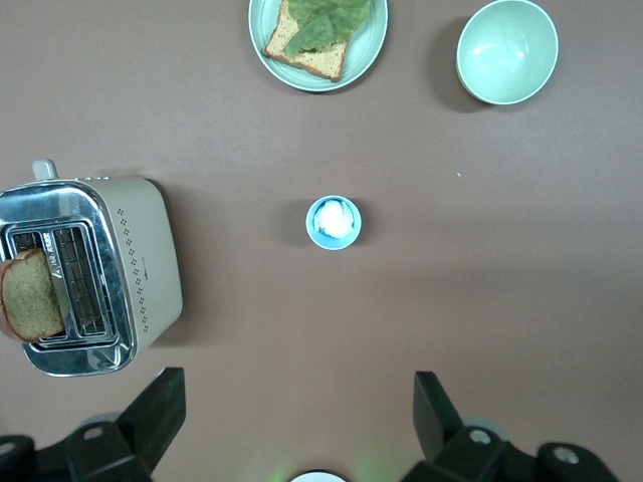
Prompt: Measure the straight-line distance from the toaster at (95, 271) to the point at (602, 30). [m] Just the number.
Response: 0.776

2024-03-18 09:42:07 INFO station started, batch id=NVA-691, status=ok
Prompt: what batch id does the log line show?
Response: the batch id in the log is NVA-691.

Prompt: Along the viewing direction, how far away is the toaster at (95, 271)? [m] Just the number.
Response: 0.476

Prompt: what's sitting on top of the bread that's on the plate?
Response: a green leaf, like lettuce, is on top of the bread.

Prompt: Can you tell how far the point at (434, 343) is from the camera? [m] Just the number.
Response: 0.666

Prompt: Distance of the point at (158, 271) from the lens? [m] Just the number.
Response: 0.567

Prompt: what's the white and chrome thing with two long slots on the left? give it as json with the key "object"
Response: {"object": "toaster"}

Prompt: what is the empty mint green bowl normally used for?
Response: holding or serving food

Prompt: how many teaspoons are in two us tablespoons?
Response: six teaspoons

